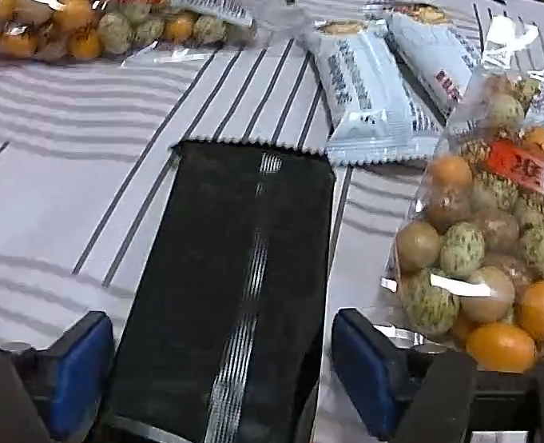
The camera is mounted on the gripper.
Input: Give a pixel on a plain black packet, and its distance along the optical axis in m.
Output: (x=230, y=276), 0.14 metres
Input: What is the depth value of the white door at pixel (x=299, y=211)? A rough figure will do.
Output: not found
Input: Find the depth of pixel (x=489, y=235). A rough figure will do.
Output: approximately 0.17 metres
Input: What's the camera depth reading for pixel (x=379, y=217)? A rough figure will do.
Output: approximately 0.20 metres
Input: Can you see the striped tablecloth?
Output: yes
